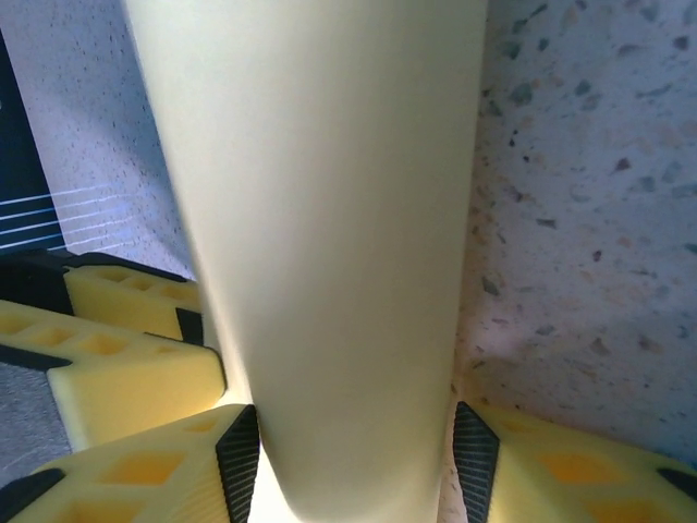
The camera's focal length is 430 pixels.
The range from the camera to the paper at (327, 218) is 64 mm.
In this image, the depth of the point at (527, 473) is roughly 61 mm.
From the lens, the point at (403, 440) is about 87 mm away.
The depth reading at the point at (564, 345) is 76 mm.
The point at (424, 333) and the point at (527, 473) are 27 mm apart.
